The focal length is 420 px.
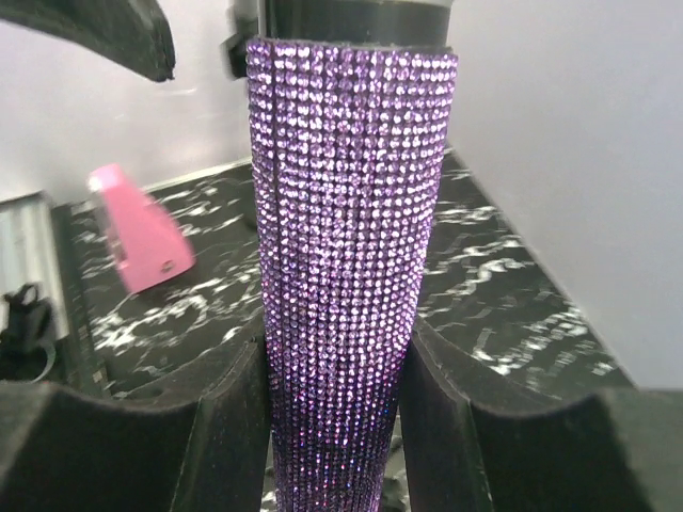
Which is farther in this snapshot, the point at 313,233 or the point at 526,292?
the point at 526,292

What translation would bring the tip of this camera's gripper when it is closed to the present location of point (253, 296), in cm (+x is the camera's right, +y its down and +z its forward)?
(-13.7, 3.6, 50.6)

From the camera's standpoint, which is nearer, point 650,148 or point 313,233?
point 313,233

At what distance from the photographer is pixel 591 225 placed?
0.61 metres

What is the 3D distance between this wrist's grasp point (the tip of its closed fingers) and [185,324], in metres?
0.53

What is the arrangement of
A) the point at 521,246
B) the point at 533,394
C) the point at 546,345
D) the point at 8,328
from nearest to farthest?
1. the point at 533,394
2. the point at 8,328
3. the point at 546,345
4. the point at 521,246

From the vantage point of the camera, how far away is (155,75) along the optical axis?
8.7 cm

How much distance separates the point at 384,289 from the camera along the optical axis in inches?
3.61

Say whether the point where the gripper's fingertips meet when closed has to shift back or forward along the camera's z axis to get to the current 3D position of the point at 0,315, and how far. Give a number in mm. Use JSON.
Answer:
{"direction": "forward", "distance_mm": 353}

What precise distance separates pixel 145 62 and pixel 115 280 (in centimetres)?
65.0

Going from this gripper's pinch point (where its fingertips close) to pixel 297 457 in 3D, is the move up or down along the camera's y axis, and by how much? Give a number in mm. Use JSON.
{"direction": "down", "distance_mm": 36}

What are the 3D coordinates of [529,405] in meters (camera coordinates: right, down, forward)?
(0.029, 0.023, 0.064)

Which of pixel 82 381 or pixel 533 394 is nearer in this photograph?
pixel 533 394

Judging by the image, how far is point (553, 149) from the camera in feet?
2.07

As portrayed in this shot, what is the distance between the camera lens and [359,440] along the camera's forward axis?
0.11 metres

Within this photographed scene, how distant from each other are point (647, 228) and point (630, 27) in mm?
245

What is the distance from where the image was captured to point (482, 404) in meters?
0.07

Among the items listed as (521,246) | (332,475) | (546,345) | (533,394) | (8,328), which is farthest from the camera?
(521,246)

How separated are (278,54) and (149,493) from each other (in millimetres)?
69

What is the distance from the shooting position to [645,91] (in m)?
0.49

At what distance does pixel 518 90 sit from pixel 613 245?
279 millimetres

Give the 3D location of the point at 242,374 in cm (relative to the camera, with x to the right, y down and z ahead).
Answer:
(-2.2, 2.5, 9.1)

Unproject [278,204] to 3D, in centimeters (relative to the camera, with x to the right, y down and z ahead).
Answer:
(-1.3, -1.1, 8.4)

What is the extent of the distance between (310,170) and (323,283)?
0.02 m

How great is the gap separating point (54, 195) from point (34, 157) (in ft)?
0.29

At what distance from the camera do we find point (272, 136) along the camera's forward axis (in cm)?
7.8

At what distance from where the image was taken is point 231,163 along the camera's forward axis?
79.0 centimetres
